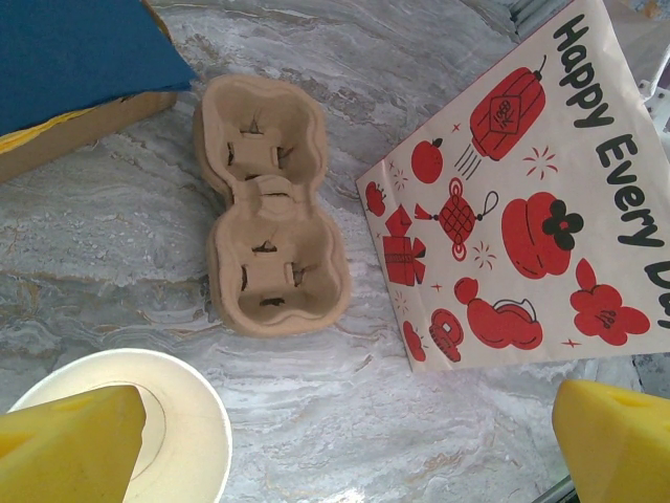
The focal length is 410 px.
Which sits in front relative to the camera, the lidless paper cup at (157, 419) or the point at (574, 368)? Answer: The lidless paper cup at (157, 419).
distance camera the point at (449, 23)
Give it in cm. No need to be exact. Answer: 62 centimetres.
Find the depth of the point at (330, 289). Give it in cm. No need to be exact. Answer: 33 centimetres.
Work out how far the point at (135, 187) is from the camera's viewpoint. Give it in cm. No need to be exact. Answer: 33 centimetres.
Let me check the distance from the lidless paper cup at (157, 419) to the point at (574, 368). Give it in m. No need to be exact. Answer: 0.52 metres.
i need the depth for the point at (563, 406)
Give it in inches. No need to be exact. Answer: 4 inches.
